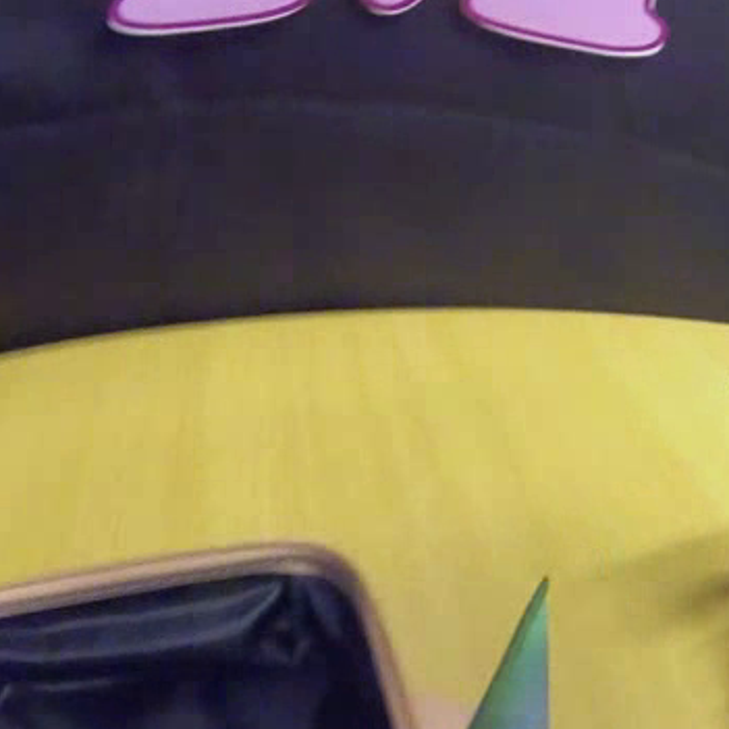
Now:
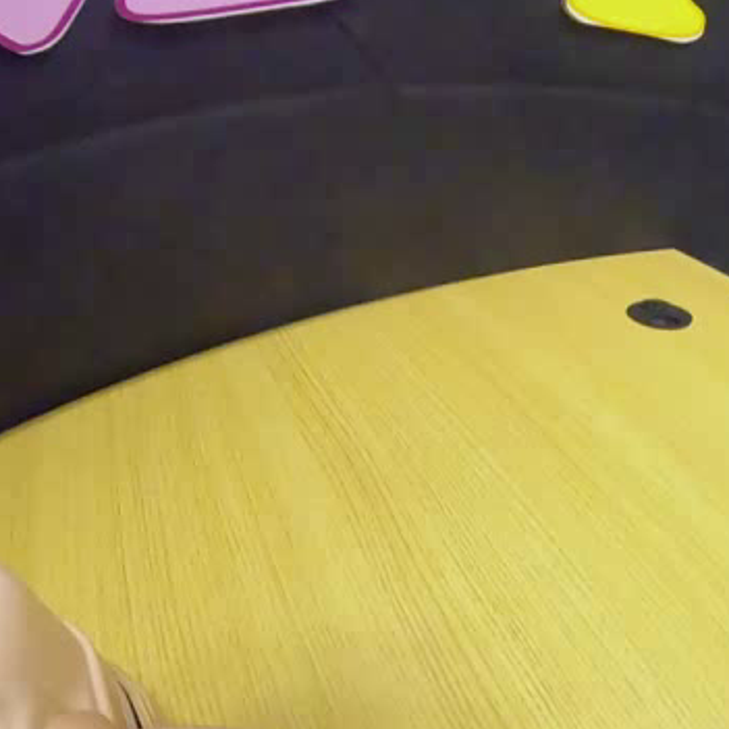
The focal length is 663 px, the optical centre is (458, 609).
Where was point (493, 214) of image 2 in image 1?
[651, 267]
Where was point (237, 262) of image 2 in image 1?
[435, 244]
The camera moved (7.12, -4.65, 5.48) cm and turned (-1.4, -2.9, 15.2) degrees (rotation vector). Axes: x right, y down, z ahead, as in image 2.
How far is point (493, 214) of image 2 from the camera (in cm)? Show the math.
Match in image 1: (651, 267)
Lens distortion: too large to triangulate
Depth ≈ 43.0 cm
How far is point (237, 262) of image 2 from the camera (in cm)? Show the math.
Match in image 1: (435, 244)
Lens distortion: too large to triangulate
Depth ≈ 38.2 cm
